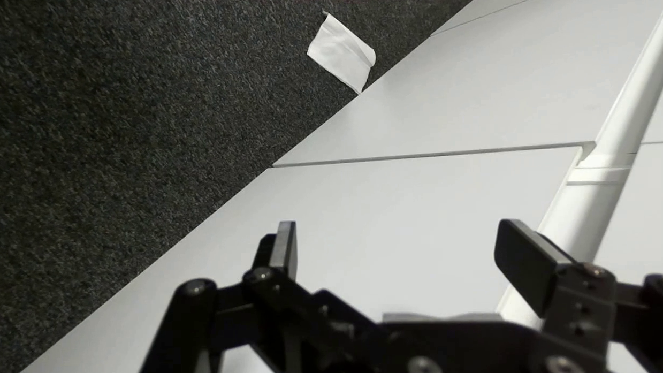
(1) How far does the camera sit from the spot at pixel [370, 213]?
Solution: 15.1 inches
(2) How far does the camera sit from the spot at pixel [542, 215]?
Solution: 10.4 inches
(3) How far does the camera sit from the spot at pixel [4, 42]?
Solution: 21.7 inches
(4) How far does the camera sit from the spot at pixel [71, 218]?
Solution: 23.8 inches
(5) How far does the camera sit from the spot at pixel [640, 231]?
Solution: 8.6 inches
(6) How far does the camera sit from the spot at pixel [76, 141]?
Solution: 24.0 inches
